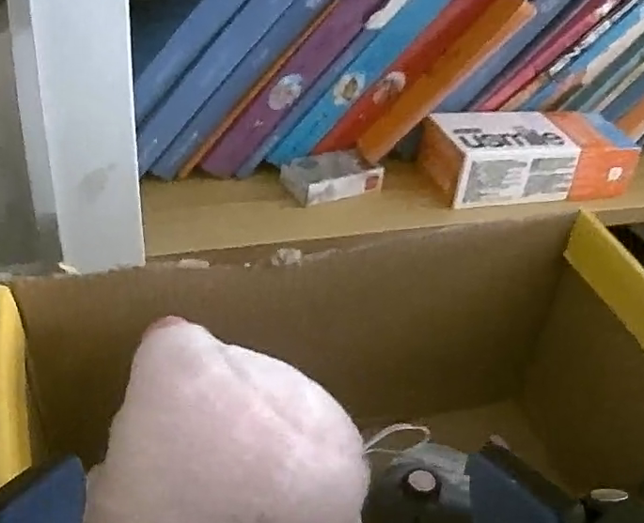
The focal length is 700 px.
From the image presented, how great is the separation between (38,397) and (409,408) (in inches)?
6.62

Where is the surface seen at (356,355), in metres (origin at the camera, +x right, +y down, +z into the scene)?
(0.014, 0.039, 0.287)

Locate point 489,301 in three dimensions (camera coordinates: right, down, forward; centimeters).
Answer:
(7.2, 1.7, 29.6)

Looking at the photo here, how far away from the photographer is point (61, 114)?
27.2cm

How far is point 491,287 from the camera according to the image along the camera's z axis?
29.1 centimetres

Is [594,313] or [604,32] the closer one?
[594,313]

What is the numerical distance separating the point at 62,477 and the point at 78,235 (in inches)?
8.25

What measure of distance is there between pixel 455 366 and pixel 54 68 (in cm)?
21.6

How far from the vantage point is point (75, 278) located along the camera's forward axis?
8.78 inches

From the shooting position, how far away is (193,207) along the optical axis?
0.395 metres

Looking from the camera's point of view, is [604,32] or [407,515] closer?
[407,515]

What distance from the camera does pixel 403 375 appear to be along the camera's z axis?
1.000 feet

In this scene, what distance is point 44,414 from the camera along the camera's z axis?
0.827ft

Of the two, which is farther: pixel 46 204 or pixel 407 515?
pixel 46 204

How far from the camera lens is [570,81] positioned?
0.463 meters

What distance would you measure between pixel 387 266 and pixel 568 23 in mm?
273

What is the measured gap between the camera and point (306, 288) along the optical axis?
257 mm
